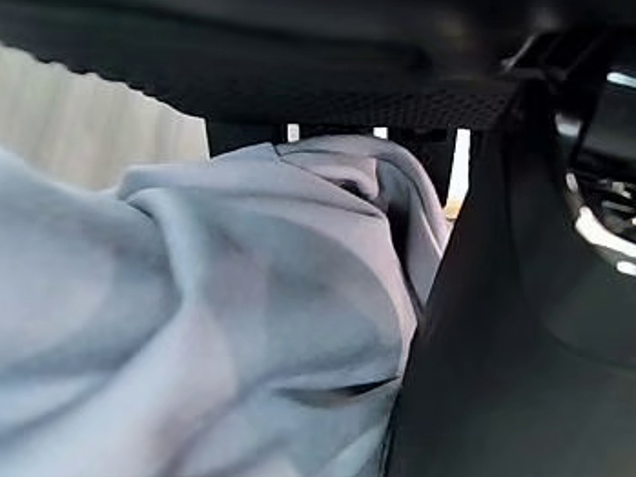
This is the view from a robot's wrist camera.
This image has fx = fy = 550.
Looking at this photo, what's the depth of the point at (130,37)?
0.064 metres
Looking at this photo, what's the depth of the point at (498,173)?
0.070 metres
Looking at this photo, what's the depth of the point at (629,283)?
0.058 metres
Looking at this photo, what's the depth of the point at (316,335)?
0.084 metres
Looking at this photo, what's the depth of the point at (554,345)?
0.066 metres
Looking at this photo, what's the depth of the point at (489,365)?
0.075 metres
